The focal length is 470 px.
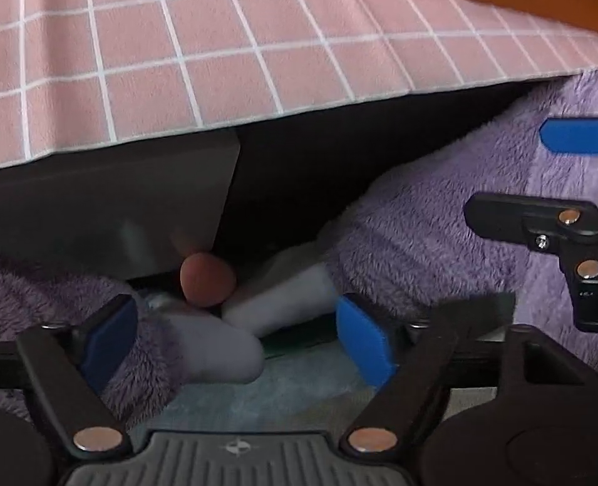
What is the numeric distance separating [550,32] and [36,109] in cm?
35.8

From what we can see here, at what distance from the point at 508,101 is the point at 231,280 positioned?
0.950 ft

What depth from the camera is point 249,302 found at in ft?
1.396

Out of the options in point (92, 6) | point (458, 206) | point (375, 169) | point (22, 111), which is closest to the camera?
point (22, 111)

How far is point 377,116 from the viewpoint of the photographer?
0.837 feet

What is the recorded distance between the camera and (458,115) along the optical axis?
0.296 meters

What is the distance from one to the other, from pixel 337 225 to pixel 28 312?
246mm

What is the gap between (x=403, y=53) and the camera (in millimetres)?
243

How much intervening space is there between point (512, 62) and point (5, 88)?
29.9cm

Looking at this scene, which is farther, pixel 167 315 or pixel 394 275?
pixel 167 315

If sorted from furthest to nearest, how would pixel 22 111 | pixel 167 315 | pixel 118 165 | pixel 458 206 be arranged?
pixel 167 315 > pixel 458 206 > pixel 118 165 > pixel 22 111

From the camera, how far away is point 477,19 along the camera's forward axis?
27.8 centimetres

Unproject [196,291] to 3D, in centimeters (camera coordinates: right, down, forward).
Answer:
(-9.5, 4.6, 42.8)

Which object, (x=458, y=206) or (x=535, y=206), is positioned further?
(x=458, y=206)

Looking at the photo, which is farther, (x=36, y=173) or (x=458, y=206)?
(x=458, y=206)

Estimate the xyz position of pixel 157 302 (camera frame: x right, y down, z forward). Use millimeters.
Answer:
(-134, 58, 430)

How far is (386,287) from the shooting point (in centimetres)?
36.3

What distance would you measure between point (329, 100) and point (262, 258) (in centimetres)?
25.4

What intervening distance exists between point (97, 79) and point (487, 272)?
29.1 centimetres

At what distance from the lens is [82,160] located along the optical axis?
224 millimetres

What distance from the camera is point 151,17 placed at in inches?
8.22

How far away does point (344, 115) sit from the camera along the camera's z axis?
242 millimetres

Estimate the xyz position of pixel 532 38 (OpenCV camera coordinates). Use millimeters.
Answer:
(178, -143, 291)
